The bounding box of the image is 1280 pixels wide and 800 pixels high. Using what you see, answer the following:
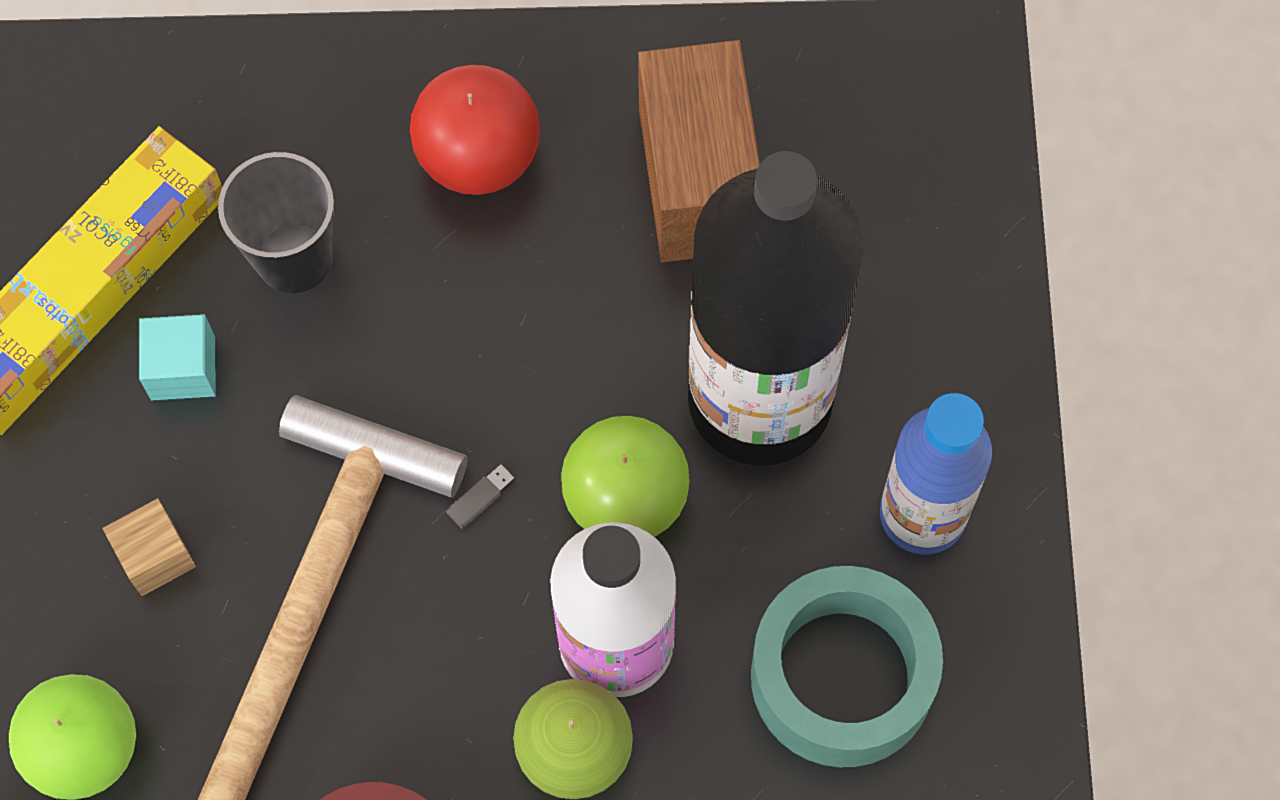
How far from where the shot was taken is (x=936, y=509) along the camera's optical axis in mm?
1386

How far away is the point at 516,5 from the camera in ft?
8.41

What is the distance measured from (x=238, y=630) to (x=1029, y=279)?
1.718ft

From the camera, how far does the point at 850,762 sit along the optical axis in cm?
141.4

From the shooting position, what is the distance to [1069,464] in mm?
2391

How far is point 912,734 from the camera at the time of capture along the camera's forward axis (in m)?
1.42

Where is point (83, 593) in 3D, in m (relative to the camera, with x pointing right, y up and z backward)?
(-0.328, -0.114, -1.464)

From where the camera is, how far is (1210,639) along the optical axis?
233.1 centimetres

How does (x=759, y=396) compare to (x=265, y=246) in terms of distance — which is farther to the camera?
(x=265, y=246)

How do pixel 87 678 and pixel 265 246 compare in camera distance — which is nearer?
pixel 87 678

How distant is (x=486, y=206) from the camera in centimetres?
154.7

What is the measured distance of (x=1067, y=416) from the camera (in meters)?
2.41

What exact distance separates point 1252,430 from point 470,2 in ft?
2.95

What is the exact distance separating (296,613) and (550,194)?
1.022 ft

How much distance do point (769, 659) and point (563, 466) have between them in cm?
16.6

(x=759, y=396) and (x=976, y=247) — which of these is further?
(x=976, y=247)

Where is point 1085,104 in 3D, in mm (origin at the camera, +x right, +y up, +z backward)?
(452, 300, -2521)
